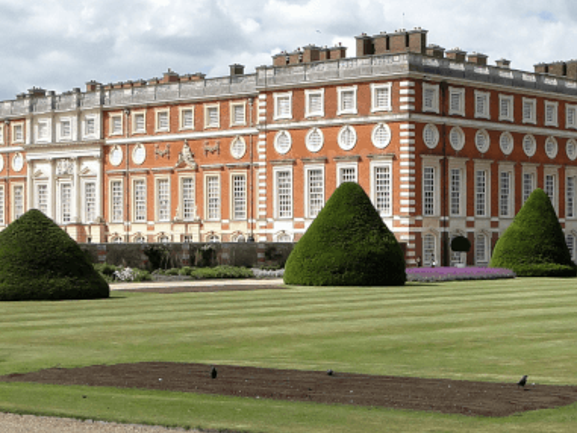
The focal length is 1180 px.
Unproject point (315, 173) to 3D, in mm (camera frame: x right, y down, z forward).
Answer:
(1327, -2097, 57375)

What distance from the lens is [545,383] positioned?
1244 centimetres

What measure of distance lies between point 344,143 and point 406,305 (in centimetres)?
3099

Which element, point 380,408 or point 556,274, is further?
point 556,274

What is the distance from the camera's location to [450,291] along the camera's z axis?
3235 cm

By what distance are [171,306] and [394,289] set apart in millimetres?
9823

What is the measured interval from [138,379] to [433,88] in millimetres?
43742

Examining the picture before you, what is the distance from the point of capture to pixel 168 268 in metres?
46.5

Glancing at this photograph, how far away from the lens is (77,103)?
69123 millimetres

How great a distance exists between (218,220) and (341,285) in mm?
27195

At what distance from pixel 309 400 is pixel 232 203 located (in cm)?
5076

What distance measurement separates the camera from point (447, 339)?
17341 millimetres

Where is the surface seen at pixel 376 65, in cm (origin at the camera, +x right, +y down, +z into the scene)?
(407, -699, 5460)

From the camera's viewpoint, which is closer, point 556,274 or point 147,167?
point 556,274

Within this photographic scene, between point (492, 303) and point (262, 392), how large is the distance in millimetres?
15022

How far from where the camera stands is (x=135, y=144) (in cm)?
6657

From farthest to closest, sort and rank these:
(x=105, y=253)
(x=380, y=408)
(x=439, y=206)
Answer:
1. (x=439, y=206)
2. (x=105, y=253)
3. (x=380, y=408)

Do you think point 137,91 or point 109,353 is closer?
point 109,353

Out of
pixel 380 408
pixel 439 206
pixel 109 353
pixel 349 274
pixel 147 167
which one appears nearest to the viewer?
pixel 380 408

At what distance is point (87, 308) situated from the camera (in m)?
25.5

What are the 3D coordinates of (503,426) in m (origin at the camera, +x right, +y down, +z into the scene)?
(1.81, 1.77, 9.93)

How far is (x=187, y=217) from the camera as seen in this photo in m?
64.3

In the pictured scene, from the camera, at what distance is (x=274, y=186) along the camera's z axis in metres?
59.0
